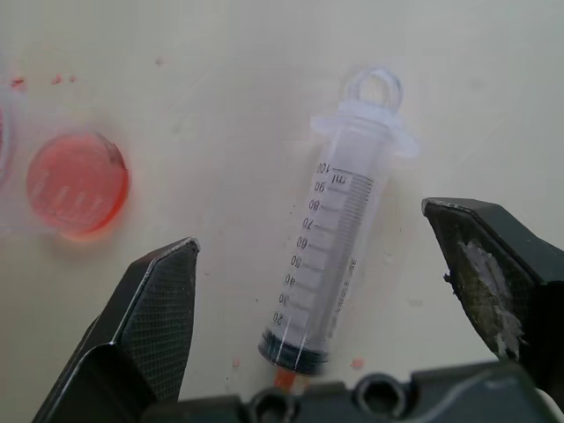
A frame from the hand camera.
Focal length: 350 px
(1) closer to camera: the spot at column 156, row 295 or the spot at column 165, row 213?
(A) the spot at column 165, row 213
(B) the spot at column 156, row 295
Solution: B
(2) closer to camera: the spot at column 275, row 398 or the spot at column 302, row 170?
(A) the spot at column 302, row 170
(B) the spot at column 275, row 398
Solution: B
(3) closer to camera: the spot at column 524, row 288 or the spot at column 63, row 91?
(A) the spot at column 524, row 288
(B) the spot at column 63, row 91
Solution: A
(4) Distance from camera to the spot at column 339, row 144: does it exceed 22 centimeters?
(A) No
(B) Yes
Solution: A
(5) How far are the spot at column 63, row 91 and the spot at column 524, row 288 from each other?
(A) 13 centimeters
(B) 7 centimeters
(C) 25 centimeters
Solution: C
